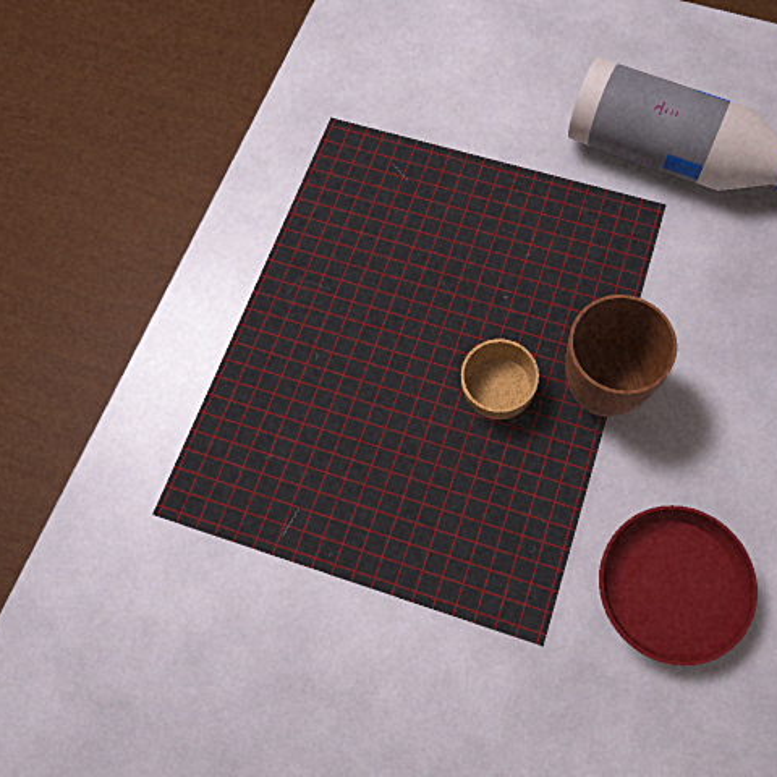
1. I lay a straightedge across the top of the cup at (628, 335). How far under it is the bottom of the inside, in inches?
2.4
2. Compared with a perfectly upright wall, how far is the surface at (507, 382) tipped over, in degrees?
90
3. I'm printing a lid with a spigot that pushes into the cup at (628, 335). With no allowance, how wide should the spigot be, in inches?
2.3
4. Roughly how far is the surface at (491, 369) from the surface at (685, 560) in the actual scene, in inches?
6.7
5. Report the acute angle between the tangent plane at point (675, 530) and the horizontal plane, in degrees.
2
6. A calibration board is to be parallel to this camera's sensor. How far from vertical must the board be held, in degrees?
70
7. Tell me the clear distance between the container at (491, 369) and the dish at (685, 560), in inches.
3.7
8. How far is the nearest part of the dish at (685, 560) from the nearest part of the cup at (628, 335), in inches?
2.4
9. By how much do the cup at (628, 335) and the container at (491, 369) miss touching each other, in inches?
0.7
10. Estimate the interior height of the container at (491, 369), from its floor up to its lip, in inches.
0.9
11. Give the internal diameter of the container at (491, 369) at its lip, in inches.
1.8
